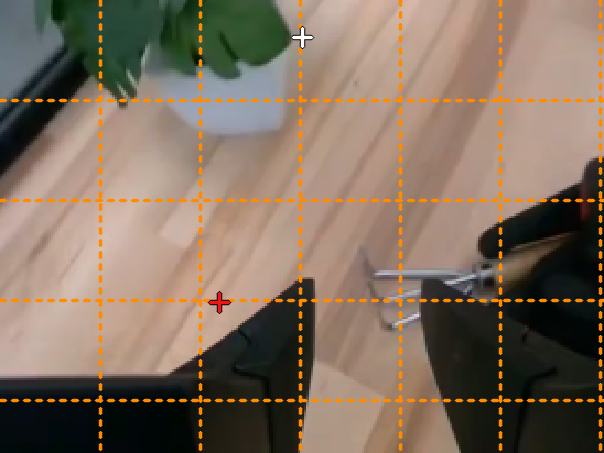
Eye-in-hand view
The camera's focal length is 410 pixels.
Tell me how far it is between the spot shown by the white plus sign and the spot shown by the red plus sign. Around 19.9 cm.
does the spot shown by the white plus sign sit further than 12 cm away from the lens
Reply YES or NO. YES.
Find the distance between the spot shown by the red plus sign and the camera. Around 22.9 cm.
